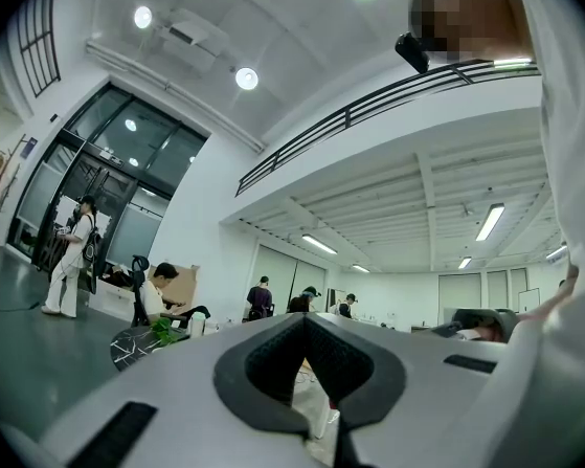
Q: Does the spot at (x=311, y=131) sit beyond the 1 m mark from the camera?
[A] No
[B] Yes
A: B
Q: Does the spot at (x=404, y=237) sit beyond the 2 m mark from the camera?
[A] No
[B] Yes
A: B
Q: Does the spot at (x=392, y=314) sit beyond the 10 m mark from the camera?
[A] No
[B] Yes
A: A
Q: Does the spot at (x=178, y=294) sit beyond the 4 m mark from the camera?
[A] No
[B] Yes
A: A
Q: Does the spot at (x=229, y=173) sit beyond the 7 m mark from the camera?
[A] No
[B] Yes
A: A
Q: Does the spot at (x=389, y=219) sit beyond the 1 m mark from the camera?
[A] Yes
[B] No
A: A
